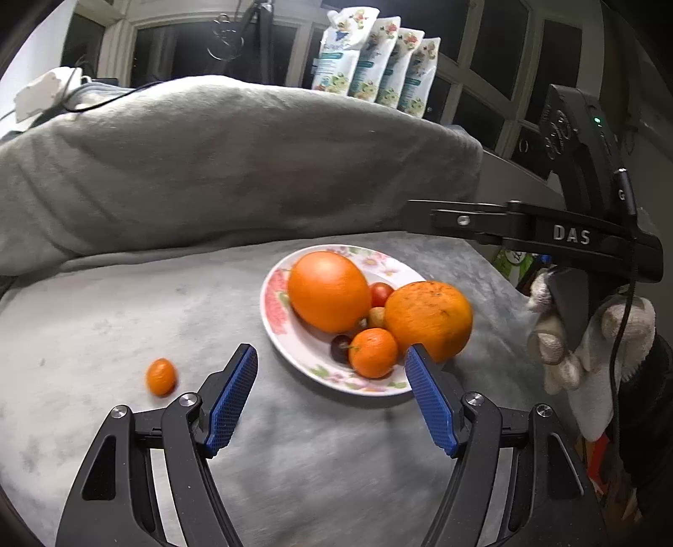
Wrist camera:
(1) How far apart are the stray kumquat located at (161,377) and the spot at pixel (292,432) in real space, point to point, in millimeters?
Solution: 103 mm
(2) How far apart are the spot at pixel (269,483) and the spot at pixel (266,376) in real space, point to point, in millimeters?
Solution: 86 mm
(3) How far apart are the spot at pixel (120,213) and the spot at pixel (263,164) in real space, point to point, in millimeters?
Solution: 170 mm
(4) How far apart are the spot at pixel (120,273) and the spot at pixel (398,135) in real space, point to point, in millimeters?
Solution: 396 mm
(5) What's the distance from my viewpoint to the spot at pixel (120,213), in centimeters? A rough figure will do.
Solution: 20 cm
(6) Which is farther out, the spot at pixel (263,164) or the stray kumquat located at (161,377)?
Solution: the spot at pixel (263,164)
